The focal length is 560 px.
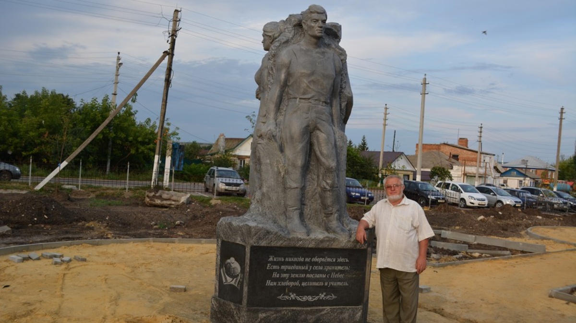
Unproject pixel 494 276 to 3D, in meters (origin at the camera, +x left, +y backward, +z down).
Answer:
(-3.45, -9.39, 1.93)

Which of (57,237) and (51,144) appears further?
(51,144)

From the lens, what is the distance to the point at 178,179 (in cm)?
3083

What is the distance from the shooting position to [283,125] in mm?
5695

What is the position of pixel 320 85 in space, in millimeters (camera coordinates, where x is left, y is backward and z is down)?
(-335, -5715, -773)

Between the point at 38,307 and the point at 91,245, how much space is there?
4.51 m

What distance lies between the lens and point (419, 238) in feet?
15.9

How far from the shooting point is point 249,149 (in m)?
53.9

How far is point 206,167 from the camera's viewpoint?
115ft

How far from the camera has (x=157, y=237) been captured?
38.3 ft

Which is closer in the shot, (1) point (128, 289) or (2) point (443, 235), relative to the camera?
(1) point (128, 289)

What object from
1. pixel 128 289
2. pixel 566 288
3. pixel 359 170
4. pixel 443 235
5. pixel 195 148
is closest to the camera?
pixel 128 289

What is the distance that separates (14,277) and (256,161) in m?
3.73

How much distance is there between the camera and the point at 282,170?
18.7 feet

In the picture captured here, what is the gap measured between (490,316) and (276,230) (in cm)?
322

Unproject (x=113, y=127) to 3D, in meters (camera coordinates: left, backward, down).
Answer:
(9.73, -31.28, -1.87)

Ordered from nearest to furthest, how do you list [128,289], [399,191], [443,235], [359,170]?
[399,191], [128,289], [443,235], [359,170]

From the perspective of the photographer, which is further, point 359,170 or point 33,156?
point 359,170

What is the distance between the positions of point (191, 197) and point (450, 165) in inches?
1868

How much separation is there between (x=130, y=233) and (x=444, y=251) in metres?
6.77

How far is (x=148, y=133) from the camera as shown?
32.6 meters

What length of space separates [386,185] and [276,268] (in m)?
1.29

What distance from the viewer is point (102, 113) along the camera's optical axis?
104 ft
